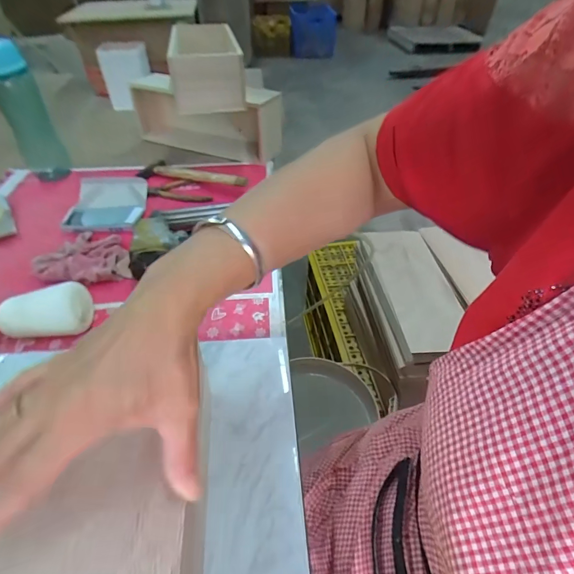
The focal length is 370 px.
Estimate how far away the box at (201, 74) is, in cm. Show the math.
Edge pixels: (206, 23), (206, 113)
Physical span ~ 18.4 cm
Apparent span = 113 - 23 = 90 px
Distance from the camera = focal length * physical span / apparent span = 370 * 18.4 / 90 = 75.6 cm
